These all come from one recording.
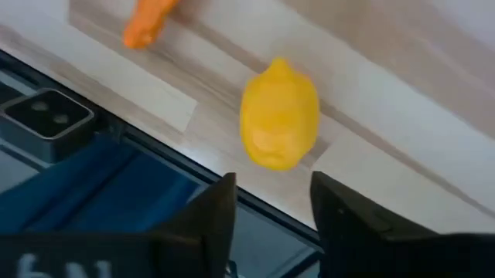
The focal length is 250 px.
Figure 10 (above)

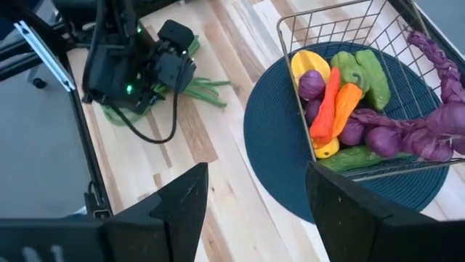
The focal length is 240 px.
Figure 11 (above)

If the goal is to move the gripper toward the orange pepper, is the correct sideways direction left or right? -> right
